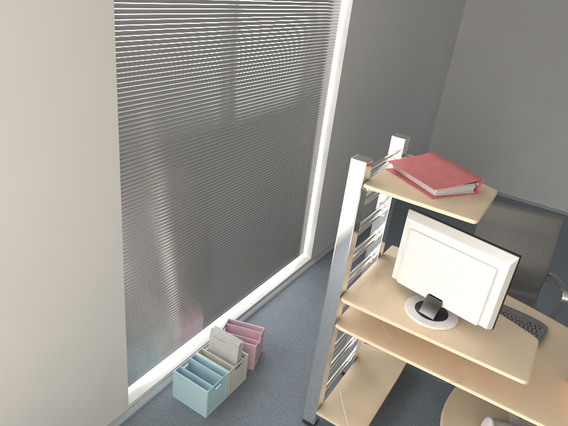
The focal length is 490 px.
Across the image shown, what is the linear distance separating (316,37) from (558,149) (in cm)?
391

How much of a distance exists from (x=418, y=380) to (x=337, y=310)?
1.15 metres

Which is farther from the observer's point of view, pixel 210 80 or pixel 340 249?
pixel 210 80

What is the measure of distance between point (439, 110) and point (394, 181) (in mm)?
4589

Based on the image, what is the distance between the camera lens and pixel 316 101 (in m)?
3.49

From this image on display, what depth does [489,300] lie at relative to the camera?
208 centimetres

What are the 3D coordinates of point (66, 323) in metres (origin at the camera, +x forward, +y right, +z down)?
(2.06, -0.91, 0.46)

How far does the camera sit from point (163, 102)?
222cm

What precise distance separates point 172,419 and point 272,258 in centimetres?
141

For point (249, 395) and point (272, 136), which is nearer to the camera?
point (249, 395)

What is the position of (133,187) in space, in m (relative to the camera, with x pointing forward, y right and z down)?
(2.23, -0.68, -0.12)

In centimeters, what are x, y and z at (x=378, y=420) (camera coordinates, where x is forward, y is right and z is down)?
(281, 54, 118)

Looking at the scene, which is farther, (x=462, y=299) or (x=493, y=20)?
(x=493, y=20)

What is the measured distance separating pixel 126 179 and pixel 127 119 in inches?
10.7

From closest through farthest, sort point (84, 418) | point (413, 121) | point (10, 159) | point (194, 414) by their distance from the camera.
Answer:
point (10, 159) → point (84, 418) → point (194, 414) → point (413, 121)

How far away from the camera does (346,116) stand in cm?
386

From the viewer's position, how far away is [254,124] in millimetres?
2905

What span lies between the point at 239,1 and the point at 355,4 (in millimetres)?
1223

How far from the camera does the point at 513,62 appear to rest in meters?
5.65

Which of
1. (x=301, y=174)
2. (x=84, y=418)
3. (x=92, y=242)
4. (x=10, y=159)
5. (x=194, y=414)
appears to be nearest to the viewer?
(x=10, y=159)

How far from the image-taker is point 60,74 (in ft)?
5.48

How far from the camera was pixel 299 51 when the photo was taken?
3.08 m

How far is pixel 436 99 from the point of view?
19.8 feet
